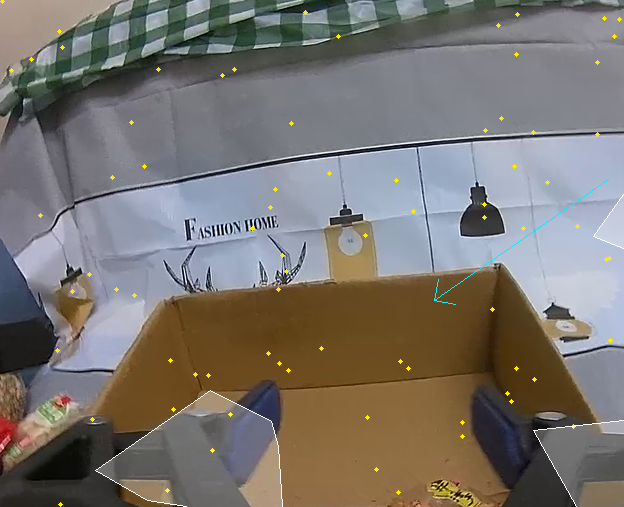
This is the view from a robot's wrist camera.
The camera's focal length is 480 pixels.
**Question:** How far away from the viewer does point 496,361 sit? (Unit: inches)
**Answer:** 14.5 inches, roughly.

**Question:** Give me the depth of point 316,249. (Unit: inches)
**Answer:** Around 23.9 inches.

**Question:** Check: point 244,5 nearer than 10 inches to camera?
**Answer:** No.

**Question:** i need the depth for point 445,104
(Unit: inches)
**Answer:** Roughly 22.2 inches.

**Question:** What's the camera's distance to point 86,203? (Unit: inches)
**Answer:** Estimated at 24.6 inches.

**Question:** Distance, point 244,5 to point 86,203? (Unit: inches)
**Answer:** Looks like 13.4 inches.

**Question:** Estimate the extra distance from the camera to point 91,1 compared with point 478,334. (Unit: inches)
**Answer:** Depth difference is 13.6 inches.

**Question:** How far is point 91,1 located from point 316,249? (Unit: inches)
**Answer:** That's roughly 24.4 inches.

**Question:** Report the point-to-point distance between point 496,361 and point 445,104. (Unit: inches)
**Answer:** Around 13.3 inches.

